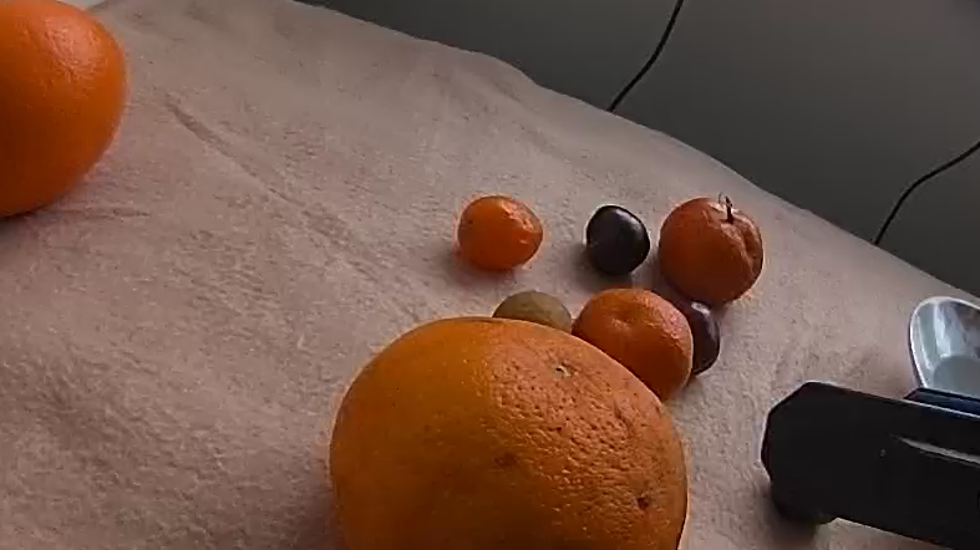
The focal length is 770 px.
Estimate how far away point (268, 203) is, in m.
0.23
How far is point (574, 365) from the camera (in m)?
0.15
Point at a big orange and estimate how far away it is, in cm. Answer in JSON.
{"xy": [506, 483], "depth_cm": 12.4}
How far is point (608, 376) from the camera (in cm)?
14.7
